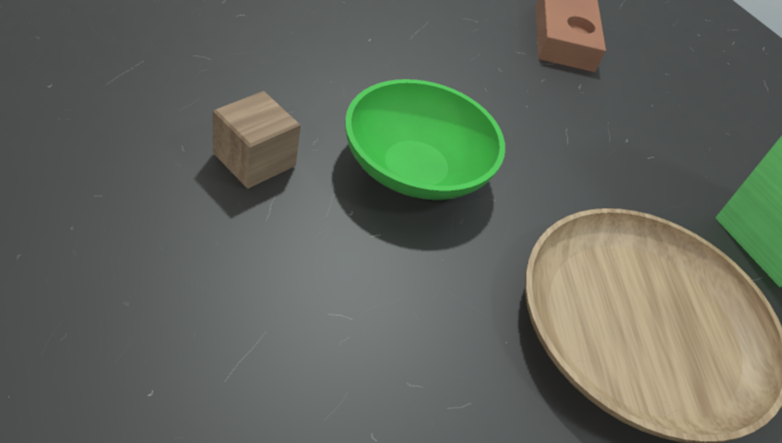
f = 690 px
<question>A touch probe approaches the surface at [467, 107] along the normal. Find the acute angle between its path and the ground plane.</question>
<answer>14°</answer>
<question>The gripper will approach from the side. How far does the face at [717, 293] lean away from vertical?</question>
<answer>65°</answer>
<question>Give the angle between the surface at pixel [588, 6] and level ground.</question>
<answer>0°</answer>
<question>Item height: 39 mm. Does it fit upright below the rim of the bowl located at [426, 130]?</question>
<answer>no</answer>
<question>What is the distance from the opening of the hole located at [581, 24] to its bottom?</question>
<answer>8 mm</answer>
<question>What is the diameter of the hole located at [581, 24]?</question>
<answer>23 mm</answer>
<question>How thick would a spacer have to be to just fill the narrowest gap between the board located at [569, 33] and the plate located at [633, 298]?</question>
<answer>162 mm</answer>
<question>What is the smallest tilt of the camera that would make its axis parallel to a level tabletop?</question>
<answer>47°</answer>
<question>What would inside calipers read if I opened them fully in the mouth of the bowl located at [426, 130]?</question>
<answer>87 mm</answer>
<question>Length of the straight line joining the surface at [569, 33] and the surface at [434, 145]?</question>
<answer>164 mm</answer>
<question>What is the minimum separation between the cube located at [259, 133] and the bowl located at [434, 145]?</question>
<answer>26 mm</answer>
